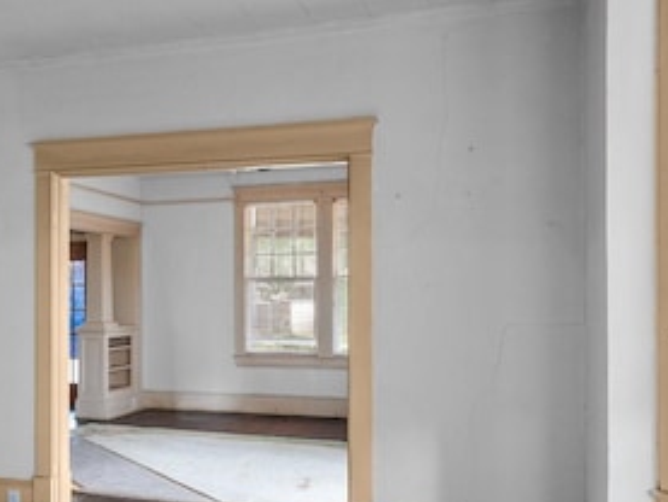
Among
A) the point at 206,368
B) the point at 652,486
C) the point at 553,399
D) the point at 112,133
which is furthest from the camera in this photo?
the point at 206,368

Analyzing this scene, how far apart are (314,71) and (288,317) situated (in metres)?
4.50

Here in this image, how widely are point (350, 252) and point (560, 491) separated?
5.10 ft

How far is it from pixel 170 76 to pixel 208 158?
1.79 ft

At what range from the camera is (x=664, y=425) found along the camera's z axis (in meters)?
2.45

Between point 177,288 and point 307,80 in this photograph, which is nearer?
point 307,80

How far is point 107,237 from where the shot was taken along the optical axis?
7.92 meters

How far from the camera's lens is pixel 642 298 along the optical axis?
99.7 inches

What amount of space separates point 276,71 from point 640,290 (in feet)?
7.20

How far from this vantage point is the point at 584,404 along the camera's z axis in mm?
3289

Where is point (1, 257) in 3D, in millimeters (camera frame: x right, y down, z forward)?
(-2086, 42, 4090)

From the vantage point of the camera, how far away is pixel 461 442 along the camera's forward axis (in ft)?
11.2

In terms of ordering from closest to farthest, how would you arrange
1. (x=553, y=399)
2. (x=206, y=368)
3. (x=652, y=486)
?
(x=652, y=486) < (x=553, y=399) < (x=206, y=368)

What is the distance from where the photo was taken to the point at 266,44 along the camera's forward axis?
3808mm

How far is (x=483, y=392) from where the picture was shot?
3422mm

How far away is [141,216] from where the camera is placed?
8.06 m

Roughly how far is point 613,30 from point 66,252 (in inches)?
126

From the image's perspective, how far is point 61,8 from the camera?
3410mm

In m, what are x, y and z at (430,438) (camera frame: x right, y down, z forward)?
(0.47, 0.96, 3.46)

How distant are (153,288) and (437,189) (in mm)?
5285

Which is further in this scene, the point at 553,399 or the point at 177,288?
the point at 177,288

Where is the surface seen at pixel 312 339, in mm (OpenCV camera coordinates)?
(-282, 1032, 7819)

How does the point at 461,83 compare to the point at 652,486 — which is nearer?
the point at 652,486
